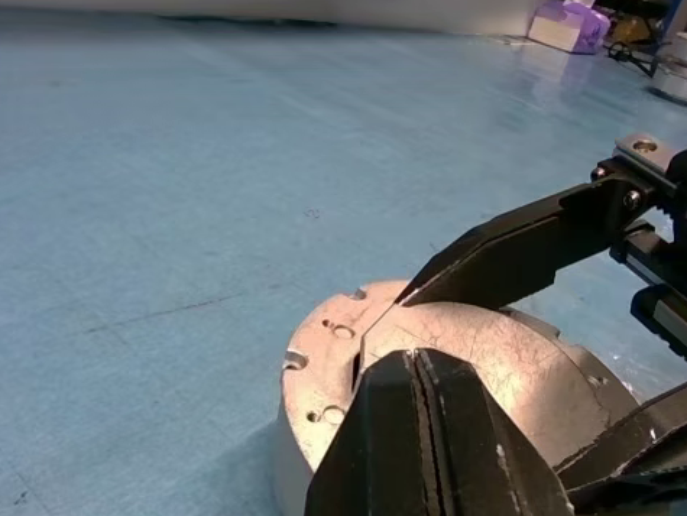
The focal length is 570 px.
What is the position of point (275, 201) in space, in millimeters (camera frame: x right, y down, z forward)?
(-33, -27, 283)

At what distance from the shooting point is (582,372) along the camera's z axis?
0.409 ft

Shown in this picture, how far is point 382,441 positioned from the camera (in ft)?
0.227

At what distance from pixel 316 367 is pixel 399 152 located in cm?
27.4

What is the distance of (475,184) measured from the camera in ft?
1.186

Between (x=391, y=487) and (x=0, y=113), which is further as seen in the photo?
(x=0, y=113)

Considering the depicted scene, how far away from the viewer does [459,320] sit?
0.142 meters

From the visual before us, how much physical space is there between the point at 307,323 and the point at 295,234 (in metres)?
0.123

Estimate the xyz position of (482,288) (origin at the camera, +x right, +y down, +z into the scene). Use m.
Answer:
(0.038, 0.008, 0.153)

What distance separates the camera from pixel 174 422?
6.11 inches

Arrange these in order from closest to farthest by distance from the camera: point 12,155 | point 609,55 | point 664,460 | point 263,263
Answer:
point 664,460 → point 263,263 → point 12,155 → point 609,55

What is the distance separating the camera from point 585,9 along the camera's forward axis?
0.932 metres

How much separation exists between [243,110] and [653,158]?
0.295 meters

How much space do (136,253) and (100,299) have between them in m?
0.032

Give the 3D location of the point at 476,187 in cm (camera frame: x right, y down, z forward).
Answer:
(8.4, -4.4, 35.7)

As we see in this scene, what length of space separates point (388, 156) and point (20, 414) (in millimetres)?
270

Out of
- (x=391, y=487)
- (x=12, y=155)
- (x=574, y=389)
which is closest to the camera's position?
(x=391, y=487)

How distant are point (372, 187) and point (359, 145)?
2.54 inches

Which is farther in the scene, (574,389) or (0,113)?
(0,113)

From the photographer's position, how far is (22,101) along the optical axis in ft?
1.084

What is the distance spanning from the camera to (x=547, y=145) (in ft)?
1.556

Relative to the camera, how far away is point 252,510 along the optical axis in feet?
0.448

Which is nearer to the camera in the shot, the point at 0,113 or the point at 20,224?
the point at 20,224
